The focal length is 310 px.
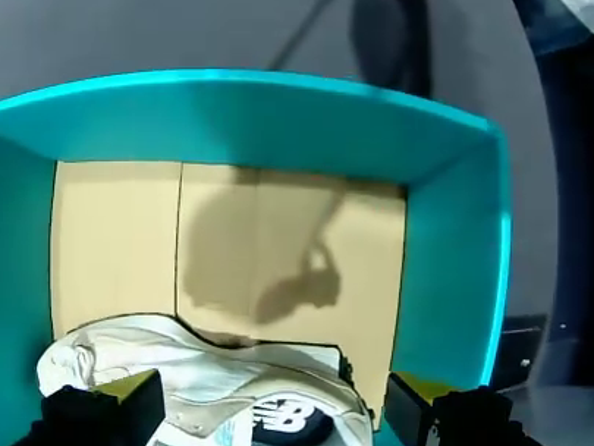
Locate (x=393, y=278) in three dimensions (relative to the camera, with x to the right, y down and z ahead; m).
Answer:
(0.095, 0.052, 0.291)

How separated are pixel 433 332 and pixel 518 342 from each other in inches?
8.73

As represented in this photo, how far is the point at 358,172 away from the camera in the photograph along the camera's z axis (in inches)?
10.77

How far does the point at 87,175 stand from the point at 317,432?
1.054ft

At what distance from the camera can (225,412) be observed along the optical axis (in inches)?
6.29

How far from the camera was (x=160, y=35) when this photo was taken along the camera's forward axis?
27.9cm

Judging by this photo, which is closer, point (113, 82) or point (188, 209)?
point (113, 82)

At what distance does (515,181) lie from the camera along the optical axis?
330mm

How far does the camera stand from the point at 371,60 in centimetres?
31.0

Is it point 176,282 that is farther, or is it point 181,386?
point 176,282

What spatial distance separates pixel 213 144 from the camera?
227mm

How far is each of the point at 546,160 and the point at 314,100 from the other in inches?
16.00

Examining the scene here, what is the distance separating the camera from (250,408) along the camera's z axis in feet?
0.561

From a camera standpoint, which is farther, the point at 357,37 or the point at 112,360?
the point at 357,37

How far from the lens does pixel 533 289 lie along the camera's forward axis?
1.072 feet

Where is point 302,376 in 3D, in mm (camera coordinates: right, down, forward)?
(5, 110, 205)

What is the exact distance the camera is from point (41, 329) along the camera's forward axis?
0.218 metres

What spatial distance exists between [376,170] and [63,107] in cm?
24.6

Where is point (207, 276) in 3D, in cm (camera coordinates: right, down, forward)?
(-8.0, 4.6, 26.5)

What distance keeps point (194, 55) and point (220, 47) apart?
29 millimetres

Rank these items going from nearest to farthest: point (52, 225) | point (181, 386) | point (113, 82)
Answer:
point (113, 82), point (181, 386), point (52, 225)

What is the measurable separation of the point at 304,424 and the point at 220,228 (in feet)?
0.611

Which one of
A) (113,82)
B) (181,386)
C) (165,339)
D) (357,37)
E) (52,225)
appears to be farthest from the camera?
(357,37)
